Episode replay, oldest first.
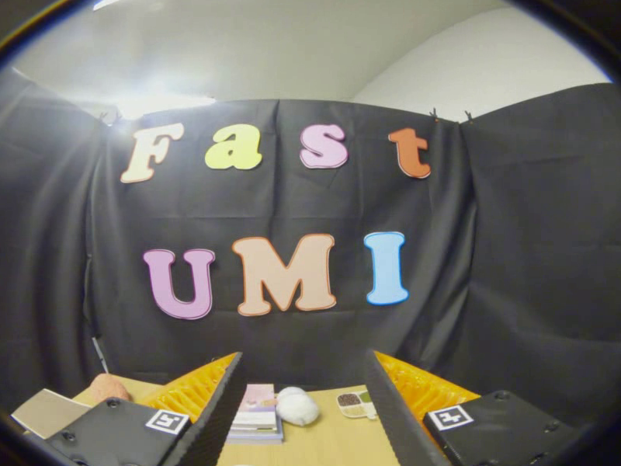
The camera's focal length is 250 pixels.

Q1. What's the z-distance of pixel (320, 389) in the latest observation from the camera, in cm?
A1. The camera is separated from pixel (320, 389) in the latest observation by 85.7 cm.

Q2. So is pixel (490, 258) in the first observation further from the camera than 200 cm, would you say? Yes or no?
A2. No.

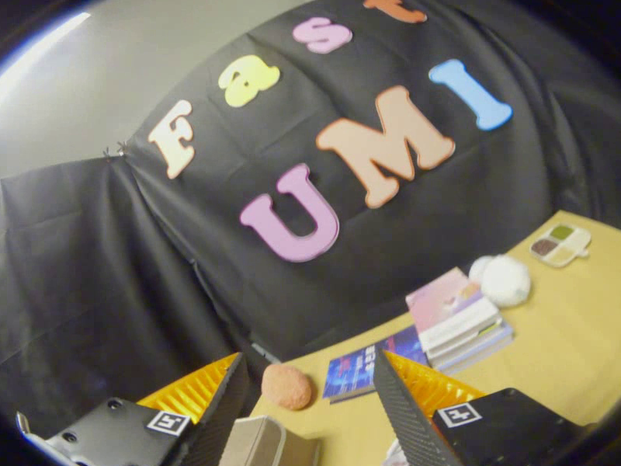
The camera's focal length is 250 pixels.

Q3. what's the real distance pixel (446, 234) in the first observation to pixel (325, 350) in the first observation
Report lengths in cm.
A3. In the real scene, pixel (446, 234) in the first observation and pixel (325, 350) in the first observation are separated by 76.7 cm, point to point.

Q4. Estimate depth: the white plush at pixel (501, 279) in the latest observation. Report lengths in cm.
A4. The white plush at pixel (501, 279) in the latest observation appears at a camera distance of 42.1 cm.

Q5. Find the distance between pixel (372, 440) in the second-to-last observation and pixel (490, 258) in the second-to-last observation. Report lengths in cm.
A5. The distance separating pixel (372, 440) in the second-to-last observation and pixel (490, 258) in the second-to-last observation is roughly 94.9 cm.

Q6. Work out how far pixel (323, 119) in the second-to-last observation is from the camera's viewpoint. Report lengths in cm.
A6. The z-distance from the camera to pixel (323, 119) in the second-to-last observation is 108.1 cm.

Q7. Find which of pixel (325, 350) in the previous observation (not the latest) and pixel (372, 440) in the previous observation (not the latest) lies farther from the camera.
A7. Between pixel (325, 350) in the previous observation (not the latest) and pixel (372, 440) in the previous observation (not the latest), the greater distance from the camera belongs to pixel (325, 350) in the previous observation (not the latest).

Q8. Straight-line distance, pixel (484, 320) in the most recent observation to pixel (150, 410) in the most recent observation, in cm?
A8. The distance separating pixel (484, 320) in the most recent observation and pixel (150, 410) in the most recent observation is roughly 49.5 cm.

